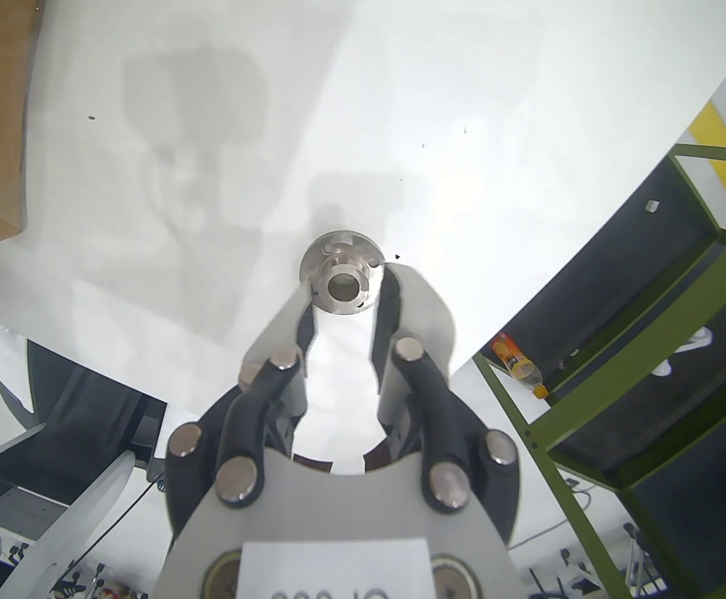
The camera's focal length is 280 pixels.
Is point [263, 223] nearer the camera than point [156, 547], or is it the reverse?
point [263, 223]
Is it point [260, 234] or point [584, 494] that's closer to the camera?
point [260, 234]
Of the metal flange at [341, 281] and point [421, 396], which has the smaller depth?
point [421, 396]
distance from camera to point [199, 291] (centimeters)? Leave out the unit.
18.2
